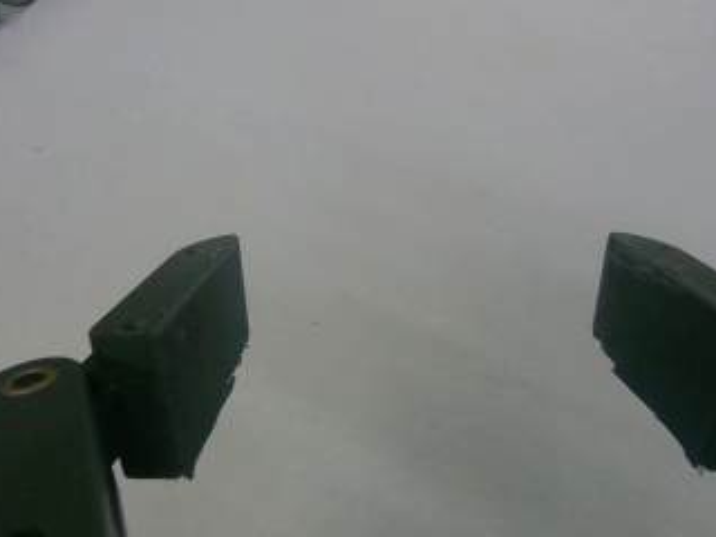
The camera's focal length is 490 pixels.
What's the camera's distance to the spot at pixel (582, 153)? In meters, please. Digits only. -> 0.196
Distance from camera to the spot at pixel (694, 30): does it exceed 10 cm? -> yes
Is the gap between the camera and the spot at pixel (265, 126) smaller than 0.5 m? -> yes
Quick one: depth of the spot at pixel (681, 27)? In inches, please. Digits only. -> 9.0
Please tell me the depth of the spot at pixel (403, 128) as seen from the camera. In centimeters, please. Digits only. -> 21.2
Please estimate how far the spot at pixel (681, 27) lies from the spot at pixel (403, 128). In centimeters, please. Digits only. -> 15.2
